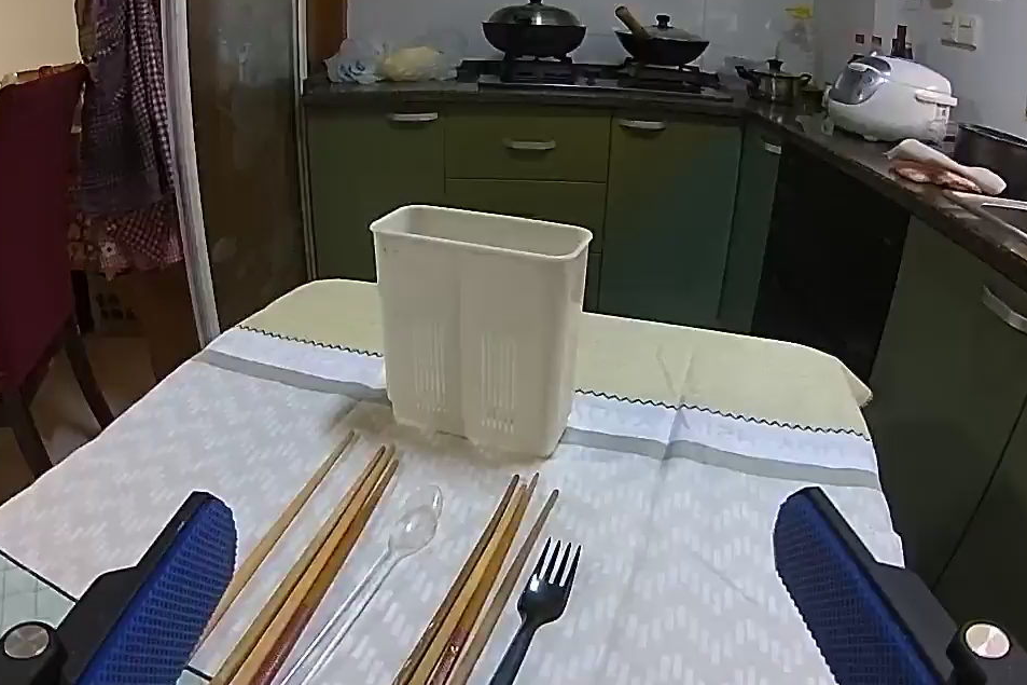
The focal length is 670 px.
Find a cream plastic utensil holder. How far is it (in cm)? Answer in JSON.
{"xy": [482, 330], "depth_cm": 43.9}
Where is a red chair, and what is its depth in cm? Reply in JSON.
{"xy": [8, 276], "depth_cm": 98.2}
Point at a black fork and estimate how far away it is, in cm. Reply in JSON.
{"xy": [519, 648], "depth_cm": 32.2}
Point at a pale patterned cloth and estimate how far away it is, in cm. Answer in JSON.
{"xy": [676, 643], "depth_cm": 32.1}
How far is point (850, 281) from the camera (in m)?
1.21
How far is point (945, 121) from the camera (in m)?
1.32
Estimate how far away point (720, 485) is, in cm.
44.1
